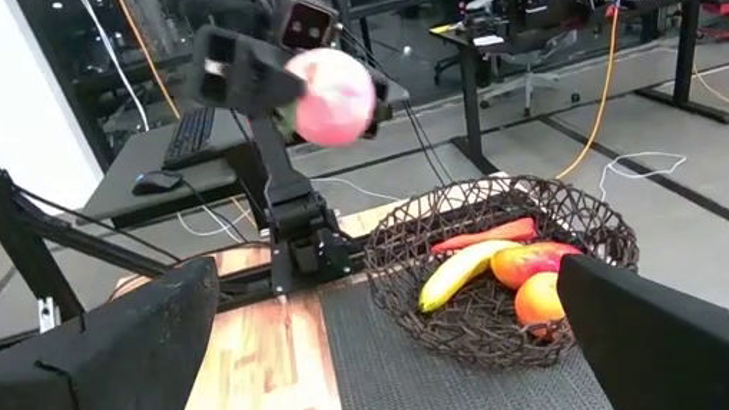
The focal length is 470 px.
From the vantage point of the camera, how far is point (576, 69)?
3.82 meters

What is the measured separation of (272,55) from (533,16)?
211.2cm

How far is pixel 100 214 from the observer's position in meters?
0.98

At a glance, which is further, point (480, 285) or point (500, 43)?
point (500, 43)

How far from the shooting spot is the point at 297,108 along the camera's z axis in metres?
0.37

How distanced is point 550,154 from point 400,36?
68.05 inches

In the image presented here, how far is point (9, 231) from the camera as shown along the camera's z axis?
0.59 m

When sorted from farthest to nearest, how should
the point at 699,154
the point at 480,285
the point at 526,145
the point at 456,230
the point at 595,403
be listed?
the point at 526,145 → the point at 699,154 → the point at 456,230 → the point at 480,285 → the point at 595,403

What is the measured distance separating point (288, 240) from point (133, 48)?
3.32 meters

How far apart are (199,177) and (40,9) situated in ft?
10.07

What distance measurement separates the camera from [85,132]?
3470 millimetres

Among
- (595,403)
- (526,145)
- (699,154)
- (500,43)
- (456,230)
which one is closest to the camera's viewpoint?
(595,403)

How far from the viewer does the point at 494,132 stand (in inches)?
126.21

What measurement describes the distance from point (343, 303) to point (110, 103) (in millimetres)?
3503

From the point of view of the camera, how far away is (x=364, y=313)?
0.65 m

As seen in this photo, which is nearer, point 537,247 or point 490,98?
point 537,247

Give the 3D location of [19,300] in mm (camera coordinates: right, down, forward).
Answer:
(-1953, 539, 2552)

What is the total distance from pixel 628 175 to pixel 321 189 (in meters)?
1.71

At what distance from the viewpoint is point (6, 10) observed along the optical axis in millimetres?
2966

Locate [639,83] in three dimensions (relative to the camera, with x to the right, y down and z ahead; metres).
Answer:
(2.038, -0.900, 3.457)

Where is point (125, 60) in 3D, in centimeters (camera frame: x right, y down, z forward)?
(-178.5, -107.3, 335.9)

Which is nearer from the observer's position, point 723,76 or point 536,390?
point 536,390

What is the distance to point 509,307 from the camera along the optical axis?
595 mm
